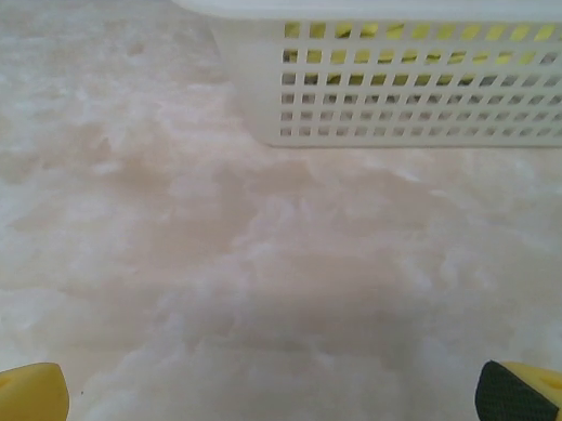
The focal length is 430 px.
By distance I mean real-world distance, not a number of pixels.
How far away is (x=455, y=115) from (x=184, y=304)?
175mm

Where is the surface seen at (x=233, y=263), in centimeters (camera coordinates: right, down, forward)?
(-2.3, 2.6, 20.8)

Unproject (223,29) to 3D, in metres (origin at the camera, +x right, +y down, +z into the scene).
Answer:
(-0.024, -0.075, 0.179)

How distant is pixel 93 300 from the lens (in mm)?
192

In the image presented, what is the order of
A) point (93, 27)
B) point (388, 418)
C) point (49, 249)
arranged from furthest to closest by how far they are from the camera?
point (93, 27)
point (49, 249)
point (388, 418)

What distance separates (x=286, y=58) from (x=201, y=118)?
98 millimetres

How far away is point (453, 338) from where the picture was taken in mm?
185

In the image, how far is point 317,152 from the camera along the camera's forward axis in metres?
0.261

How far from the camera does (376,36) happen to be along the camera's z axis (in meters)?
0.182

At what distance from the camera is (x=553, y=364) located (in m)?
0.179

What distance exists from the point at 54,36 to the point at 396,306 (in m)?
0.336

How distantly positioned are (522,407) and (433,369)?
0.332 ft

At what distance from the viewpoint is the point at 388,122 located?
0.790 ft

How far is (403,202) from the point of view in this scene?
0.236 meters

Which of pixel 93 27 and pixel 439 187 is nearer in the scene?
pixel 439 187

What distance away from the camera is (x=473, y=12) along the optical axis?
163 mm

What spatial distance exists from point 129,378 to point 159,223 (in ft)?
0.265

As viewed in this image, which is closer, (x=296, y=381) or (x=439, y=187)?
(x=296, y=381)

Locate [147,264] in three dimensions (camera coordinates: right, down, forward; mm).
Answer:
(-65, 26, 206)

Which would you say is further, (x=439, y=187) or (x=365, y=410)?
(x=439, y=187)

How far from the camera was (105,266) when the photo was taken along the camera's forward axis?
0.204 meters

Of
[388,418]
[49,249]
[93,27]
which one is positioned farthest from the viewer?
[93,27]

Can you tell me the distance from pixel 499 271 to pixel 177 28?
302 mm
